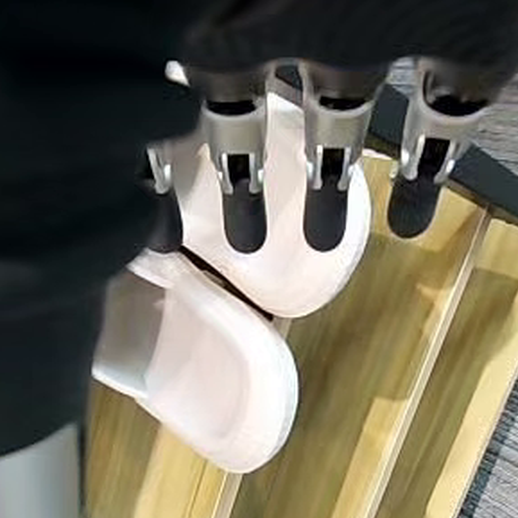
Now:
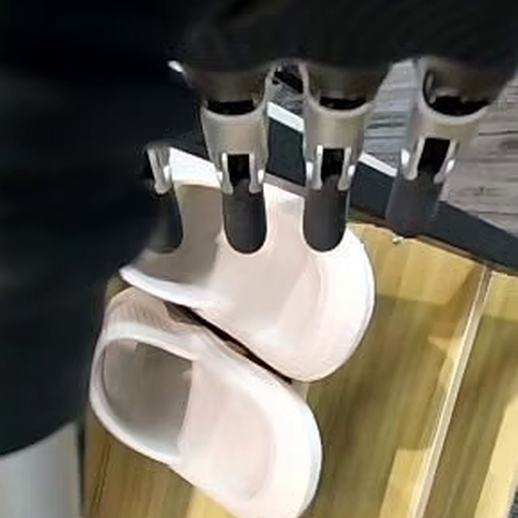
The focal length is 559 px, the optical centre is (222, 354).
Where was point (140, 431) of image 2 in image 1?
[106, 361]
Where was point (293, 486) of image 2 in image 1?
[264, 429]
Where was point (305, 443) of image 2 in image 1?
[280, 386]
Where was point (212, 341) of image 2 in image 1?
[188, 269]
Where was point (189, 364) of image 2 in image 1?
[162, 293]
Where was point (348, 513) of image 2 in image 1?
[318, 458]
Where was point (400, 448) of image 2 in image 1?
[378, 397]
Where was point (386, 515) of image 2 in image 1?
[356, 462]
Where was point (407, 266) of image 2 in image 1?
hidden
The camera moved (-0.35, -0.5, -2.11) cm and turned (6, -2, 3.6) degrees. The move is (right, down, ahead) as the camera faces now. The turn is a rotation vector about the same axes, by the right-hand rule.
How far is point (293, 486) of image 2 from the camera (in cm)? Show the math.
Match in image 1: (264, 429)
Lens distortion: small
Corrected for the turn = (264, 429) rotated by (-6, 2, -3.6) degrees = (291, 486)
Parallax in x = 291 − 293 = -2 px, too small to triangulate
Estimated depth ≈ 28.3 cm
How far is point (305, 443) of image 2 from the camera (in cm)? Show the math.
Match in image 1: (280, 386)
Lens distortion: small
Corrected for the turn = (280, 386) rotated by (-6, 2, -3.6) degrees = (304, 441)
Parallax in y = 441 − 443 = -2 px, too small to triangulate
Estimated depth ≈ 28.2 cm
